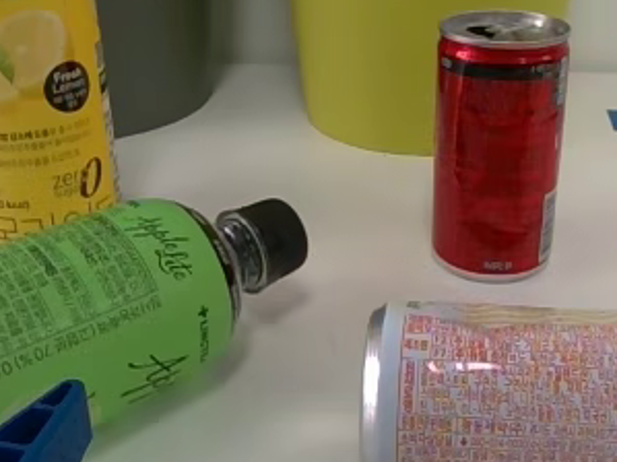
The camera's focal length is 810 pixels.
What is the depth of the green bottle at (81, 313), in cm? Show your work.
Actual span ≈ 6.0 cm
Endpoints: (51, 229), (118, 415)
Span in the image = √((118 − 51)² + (415 − 229)²) = 198 px
Distance from the camera = focal length × actual span ÷ span in the image = 810 × 6.0 ÷ 198 = 24.5 cm
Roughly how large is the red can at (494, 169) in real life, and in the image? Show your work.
Actual span ≈ 11.2 cm
Endpoints: (486, 279), (507, 12)
Span in the image = √((507 − 486)² + (279 − 12)²) = 268 px
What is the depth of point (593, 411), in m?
0.209
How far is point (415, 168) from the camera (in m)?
0.450
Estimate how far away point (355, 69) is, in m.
0.456
